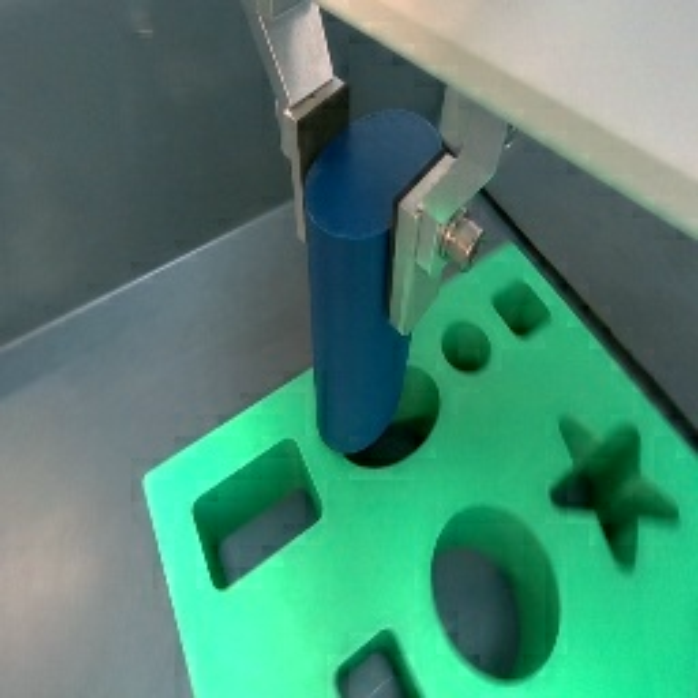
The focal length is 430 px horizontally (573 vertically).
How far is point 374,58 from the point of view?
33.1 cm

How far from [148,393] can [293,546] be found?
14.4cm

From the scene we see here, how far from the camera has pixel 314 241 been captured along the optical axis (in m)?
0.122

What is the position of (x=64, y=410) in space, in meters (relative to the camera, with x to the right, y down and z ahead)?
(-0.177, 0.029, 0.269)

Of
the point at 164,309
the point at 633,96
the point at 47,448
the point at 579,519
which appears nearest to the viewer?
the point at 633,96

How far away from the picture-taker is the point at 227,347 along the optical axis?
11.35 inches

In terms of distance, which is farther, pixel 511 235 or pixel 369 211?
pixel 511 235

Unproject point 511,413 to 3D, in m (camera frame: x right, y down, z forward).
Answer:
(0.084, 0.024, 0.210)

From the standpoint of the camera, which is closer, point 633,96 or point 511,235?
point 633,96

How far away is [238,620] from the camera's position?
17.1 cm

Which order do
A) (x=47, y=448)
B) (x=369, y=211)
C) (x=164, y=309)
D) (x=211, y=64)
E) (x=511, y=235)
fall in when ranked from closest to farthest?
(x=369, y=211) < (x=47, y=448) < (x=211, y=64) < (x=164, y=309) < (x=511, y=235)

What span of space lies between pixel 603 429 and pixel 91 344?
0.314m

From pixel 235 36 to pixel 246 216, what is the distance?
0.097 metres

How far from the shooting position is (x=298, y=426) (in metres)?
0.208

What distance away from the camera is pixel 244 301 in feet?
1.003

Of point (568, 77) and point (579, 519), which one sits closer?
point (568, 77)

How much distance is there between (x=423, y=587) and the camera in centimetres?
17.5

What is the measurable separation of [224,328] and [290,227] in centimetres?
8.5

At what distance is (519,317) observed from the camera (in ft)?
0.848

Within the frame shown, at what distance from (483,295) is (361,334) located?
0.426 feet

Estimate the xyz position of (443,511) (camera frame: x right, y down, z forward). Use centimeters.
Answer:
(4.5, 5.4, 18.9)

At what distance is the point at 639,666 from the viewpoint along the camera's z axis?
0.162 m

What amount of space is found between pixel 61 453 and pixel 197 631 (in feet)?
0.480
